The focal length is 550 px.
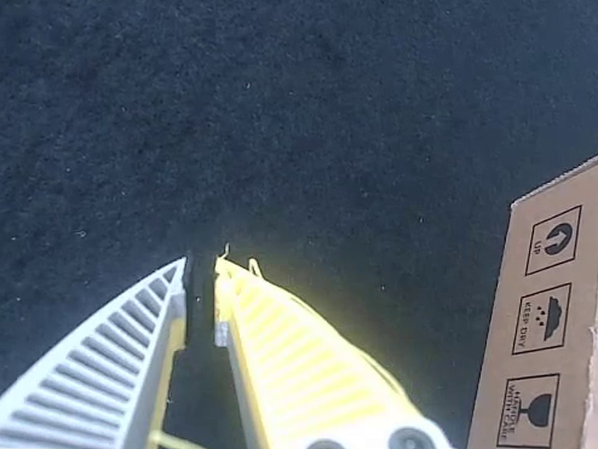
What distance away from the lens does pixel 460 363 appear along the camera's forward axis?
21.4 cm

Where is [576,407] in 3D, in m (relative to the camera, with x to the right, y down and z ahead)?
(0.079, 0.052, 0.167)

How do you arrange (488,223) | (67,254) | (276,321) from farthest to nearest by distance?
1. (488,223)
2. (67,254)
3. (276,321)

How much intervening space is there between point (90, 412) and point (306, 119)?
163mm

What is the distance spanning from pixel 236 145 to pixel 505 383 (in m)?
0.128

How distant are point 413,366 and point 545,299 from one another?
0.052 meters

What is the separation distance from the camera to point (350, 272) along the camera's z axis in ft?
0.689

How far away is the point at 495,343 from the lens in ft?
0.714

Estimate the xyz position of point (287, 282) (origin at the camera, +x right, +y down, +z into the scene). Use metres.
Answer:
(-0.004, 0.021, 0.198)

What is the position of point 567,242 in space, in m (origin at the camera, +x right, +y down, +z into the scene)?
(0.097, 0.006, 0.209)

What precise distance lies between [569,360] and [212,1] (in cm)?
18.9

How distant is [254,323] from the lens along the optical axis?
11.6 cm

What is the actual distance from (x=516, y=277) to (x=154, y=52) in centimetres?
16.9

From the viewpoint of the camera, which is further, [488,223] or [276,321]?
[488,223]

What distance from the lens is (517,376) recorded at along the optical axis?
7.75 inches

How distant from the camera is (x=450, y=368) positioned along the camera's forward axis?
21.2cm

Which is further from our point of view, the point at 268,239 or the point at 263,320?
the point at 268,239

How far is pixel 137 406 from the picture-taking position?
0.297 ft

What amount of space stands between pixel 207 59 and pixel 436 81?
0.111 m

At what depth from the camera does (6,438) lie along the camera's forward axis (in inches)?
3.10

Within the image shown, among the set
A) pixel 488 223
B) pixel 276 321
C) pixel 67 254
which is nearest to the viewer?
pixel 276 321

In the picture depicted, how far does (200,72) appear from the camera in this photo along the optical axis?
8.48 inches
